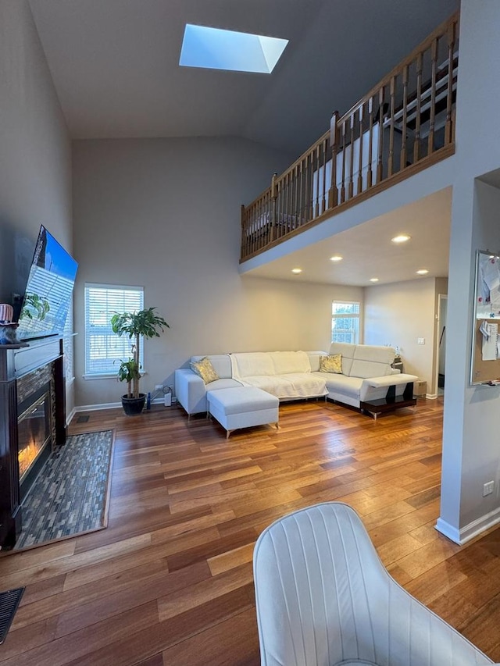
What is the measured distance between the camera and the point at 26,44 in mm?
2416

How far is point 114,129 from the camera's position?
161 inches

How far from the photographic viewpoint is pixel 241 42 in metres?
3.42

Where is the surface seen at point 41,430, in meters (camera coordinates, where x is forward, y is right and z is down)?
(2.77, -2.08, 0.97)

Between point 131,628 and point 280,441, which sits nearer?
point 131,628

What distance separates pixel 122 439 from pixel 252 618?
8.31 ft

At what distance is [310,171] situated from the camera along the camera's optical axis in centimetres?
337

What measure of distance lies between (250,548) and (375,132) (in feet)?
11.5

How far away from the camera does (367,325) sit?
265 inches

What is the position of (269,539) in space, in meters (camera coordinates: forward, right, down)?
(0.88, 0.06, 0.65)

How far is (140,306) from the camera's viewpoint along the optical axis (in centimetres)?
468

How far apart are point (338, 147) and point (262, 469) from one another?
3.42 meters

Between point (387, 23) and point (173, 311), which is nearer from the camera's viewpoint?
point (387, 23)

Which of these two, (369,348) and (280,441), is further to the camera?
(369,348)

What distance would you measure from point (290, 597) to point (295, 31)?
4.88 meters

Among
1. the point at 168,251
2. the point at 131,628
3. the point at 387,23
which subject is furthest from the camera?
the point at 168,251

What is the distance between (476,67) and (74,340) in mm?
5139

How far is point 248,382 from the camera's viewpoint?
4.69 m

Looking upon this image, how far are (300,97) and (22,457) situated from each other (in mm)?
5699

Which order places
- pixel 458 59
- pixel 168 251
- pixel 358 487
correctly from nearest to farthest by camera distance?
pixel 458 59
pixel 358 487
pixel 168 251

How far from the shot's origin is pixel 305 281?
6020 millimetres

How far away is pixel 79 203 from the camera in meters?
4.19

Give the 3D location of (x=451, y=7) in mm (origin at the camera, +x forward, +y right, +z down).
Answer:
(3000, 2169, -3513)
